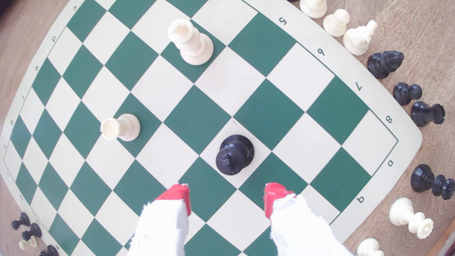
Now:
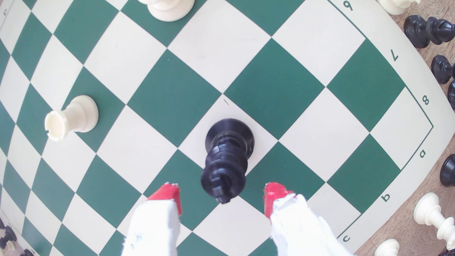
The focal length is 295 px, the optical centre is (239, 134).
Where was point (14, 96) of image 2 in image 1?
[64, 111]
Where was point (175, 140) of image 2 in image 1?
[197, 149]
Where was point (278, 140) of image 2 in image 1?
[271, 151]
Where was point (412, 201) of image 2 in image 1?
[386, 204]
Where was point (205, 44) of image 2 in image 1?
[220, 82]
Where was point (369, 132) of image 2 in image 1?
[341, 145]
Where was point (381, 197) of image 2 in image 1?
[356, 199]
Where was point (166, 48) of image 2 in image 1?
[193, 83]
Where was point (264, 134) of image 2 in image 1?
[261, 146]
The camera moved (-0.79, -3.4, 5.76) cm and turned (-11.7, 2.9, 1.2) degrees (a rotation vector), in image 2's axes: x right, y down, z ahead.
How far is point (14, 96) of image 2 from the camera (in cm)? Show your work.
Match in image 1: (64, 111)
Lens distortion: too large to triangulate
Depth by eye: about 14.4 cm
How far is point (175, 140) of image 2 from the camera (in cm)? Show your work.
Match in image 1: (197, 149)
Lens distortion: small
With the camera's turn undone = (197, 149) rotated by (11.7, -2.9, -1.2) degrees = (181, 89)
Parallax in y = 89 - 140 = -51 px
Pixels from centre = 89 - 134 = -45 px
Depth = (focal length * move down - pixels from centre * move ahead) / parallax = (295 * (-3.4) - (-45) * 5.76) / (-51) = (-1003 - (-259.2)) / (-51) = -743.8 / (-51) = 14.6 cm
